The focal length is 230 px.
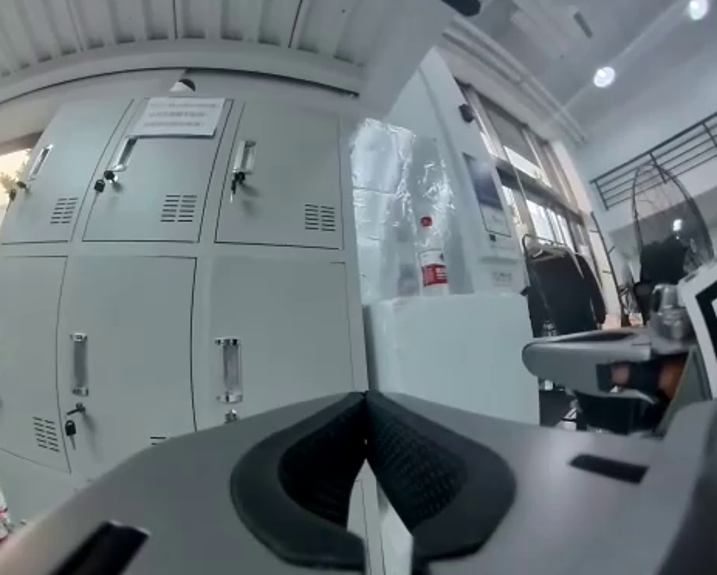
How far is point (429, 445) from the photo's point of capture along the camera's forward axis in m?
0.07

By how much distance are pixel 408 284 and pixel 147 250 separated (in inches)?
23.70

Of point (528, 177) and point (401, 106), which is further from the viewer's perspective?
point (528, 177)

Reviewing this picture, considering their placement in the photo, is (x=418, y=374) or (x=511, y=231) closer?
(x=418, y=374)

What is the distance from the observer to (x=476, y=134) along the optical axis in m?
1.76

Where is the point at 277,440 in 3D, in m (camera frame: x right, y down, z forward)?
(-0.026, 0.050, 0.066)

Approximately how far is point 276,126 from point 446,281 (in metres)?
0.58

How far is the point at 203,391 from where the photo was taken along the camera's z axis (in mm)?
337

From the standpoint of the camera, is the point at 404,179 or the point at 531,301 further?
the point at 531,301

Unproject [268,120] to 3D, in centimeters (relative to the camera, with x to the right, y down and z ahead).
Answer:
(-23.1, -42.4, 49.8)

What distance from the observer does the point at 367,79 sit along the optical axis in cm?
117.7

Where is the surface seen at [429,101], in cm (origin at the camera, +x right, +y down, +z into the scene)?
(60.5, -160.3, 163.8)

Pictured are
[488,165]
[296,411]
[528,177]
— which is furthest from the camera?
[528,177]

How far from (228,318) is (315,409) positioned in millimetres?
358

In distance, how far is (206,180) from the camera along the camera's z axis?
1.359ft

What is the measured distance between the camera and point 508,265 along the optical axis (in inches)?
56.73

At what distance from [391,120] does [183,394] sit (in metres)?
1.75

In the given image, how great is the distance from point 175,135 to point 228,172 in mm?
181

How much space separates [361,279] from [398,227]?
0.21 metres

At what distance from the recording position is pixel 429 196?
742mm

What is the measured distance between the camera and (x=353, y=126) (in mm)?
694

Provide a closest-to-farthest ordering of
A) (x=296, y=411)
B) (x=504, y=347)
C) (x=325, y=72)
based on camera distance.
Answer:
1. (x=296, y=411)
2. (x=504, y=347)
3. (x=325, y=72)

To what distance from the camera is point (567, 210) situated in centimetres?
310.1
